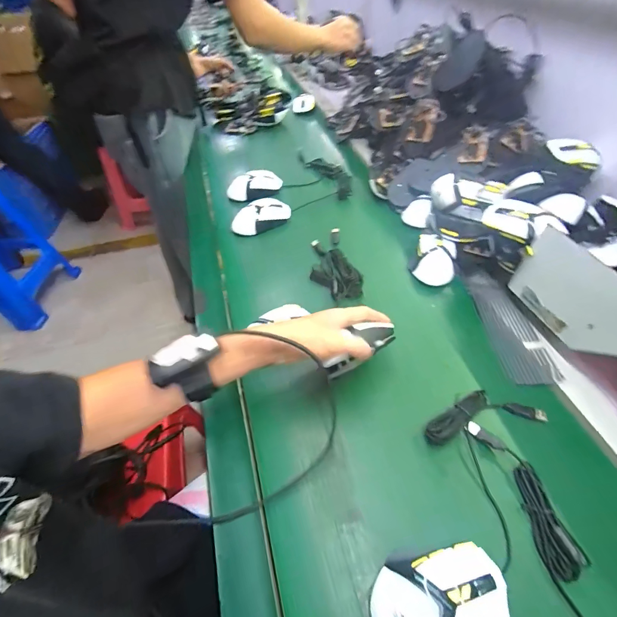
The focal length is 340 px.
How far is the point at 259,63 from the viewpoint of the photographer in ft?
5.41

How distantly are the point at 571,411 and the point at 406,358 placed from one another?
0.747 feet

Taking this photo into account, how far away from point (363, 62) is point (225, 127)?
61.3cm

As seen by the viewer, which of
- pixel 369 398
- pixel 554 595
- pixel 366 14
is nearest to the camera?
pixel 554 595

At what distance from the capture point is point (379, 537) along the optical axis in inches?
14.01

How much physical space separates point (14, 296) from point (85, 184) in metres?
0.98

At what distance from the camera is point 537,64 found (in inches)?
28.26

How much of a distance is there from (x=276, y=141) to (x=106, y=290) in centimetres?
143.7

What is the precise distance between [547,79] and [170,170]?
883mm

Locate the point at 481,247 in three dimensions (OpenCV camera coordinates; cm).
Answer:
(31.4, -11.1, 61.6)

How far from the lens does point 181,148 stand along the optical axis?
0.84 meters

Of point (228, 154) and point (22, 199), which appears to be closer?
point (228, 154)

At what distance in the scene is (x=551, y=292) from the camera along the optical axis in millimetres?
492

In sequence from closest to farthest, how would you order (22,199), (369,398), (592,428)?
(592,428) → (369,398) → (22,199)

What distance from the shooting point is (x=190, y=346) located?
32.9 centimetres

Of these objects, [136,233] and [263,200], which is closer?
[263,200]

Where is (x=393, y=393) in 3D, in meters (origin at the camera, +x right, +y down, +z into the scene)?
(0.139, 0.139, 0.558)

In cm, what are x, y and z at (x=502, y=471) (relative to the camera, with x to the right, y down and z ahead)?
(22.8, 19.1, 40.1)

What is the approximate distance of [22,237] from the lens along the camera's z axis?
205.6cm

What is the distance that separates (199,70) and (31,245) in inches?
69.55

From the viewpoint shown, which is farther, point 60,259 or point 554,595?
point 60,259

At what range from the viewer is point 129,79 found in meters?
0.80

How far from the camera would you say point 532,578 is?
0.34 metres
